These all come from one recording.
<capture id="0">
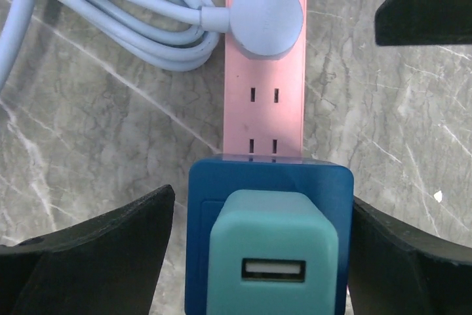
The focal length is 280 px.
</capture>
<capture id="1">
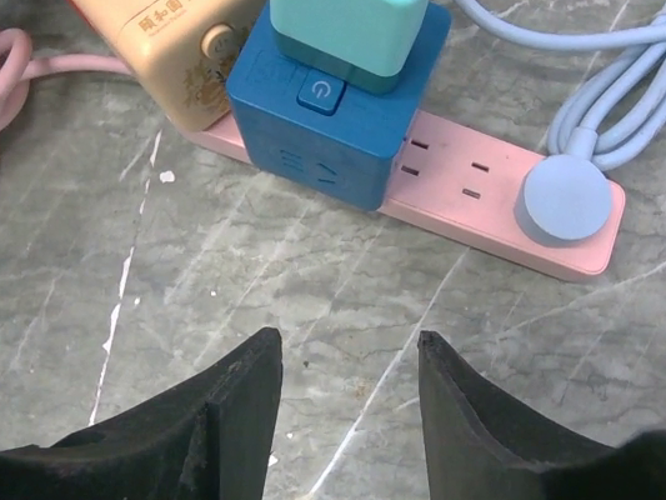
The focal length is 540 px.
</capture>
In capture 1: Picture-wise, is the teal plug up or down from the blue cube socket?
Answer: Up
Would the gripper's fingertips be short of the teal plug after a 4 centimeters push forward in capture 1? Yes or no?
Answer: Yes
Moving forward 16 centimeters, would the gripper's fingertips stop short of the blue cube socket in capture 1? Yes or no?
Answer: No
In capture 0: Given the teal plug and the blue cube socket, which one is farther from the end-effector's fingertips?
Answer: The teal plug
